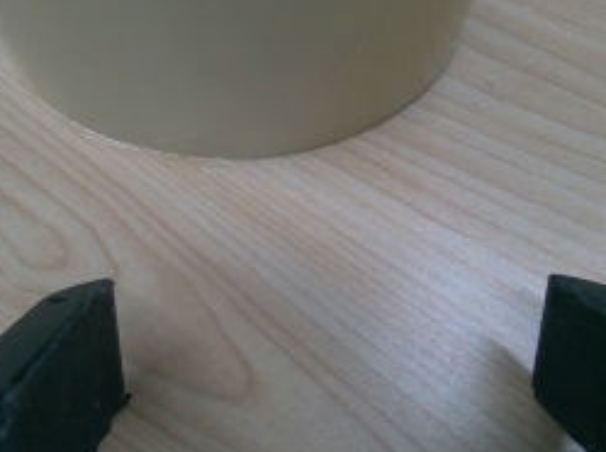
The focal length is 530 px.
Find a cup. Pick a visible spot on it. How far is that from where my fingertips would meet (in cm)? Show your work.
Where the fingertips would meet: pixel (325, 297), depth ≈ 11.2 cm
Cup: pixel (203, 66), depth ≈ 10.4 cm
Forward = object depth - fingertip depth = 10.4 - 11.2 = -0.8 cm
Right of the fingertips ≈ -2.5 cm
Down from the fingertips ≈ -4.6 cm
Straight-line distance = √(forward² + right² + down²) = √((-0.8)² + (-2.5)² + (-4.6)²) = 5.3 cm
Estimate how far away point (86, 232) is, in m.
0.118
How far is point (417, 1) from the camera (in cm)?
10.7
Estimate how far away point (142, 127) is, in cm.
12.2
